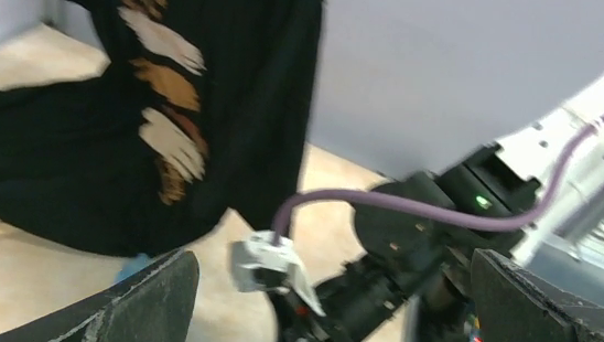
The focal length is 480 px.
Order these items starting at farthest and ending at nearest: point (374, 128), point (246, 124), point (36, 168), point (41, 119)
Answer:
point (374, 128) > point (41, 119) > point (36, 168) > point (246, 124)

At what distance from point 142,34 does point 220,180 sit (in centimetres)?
27.9

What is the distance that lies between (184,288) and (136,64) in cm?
55.2

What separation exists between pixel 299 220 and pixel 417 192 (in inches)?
14.14

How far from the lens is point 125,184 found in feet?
1.89

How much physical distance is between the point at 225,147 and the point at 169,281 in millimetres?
234

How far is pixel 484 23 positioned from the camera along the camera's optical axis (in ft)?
2.27

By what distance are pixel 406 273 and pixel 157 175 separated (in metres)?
0.36

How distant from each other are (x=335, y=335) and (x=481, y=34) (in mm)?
531

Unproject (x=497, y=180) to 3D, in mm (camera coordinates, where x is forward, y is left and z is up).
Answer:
(391, -165, -8)

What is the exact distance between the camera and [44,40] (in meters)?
0.82

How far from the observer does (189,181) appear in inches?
22.86

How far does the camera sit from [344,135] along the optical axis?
0.87 m

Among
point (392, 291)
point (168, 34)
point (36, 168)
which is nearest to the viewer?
point (392, 291)

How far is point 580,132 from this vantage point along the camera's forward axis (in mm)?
387

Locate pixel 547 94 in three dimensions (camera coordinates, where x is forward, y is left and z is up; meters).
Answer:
(0.720, -0.380, 0.119)

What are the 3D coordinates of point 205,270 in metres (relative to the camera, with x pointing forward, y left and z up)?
(0.570, 0.114, -0.119)

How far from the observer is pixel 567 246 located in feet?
2.73

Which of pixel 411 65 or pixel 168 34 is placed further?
pixel 411 65

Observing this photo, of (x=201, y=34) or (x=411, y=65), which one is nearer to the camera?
(x=201, y=34)

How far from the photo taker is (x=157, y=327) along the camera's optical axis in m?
0.12

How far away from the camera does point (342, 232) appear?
688mm

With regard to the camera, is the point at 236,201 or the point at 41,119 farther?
the point at 41,119
